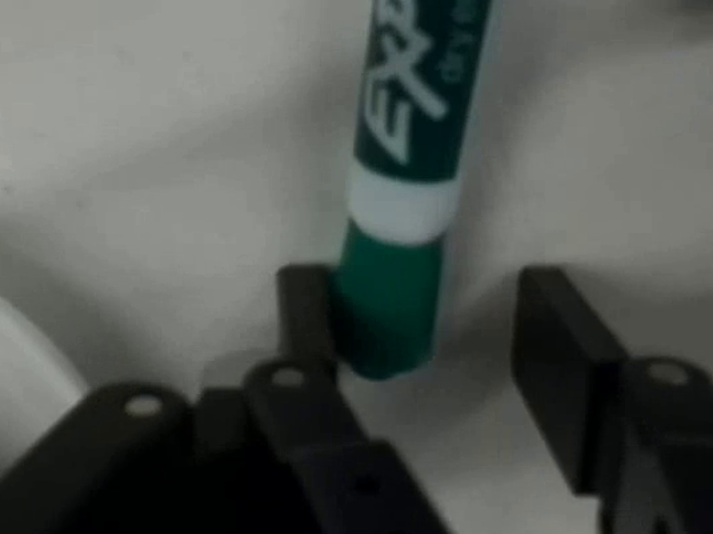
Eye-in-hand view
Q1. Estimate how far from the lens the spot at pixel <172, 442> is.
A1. 11.5 cm

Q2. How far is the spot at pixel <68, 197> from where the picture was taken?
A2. 15.3 cm

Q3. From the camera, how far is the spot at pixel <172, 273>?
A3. 16.4 cm

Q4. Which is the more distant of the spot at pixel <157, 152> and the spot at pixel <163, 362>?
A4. the spot at pixel <163, 362>

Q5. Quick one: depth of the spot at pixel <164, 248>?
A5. 16.1 cm

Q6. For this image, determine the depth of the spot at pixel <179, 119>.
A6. 14.8 cm

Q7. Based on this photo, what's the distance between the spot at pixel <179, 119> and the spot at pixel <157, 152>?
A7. 0.7 cm

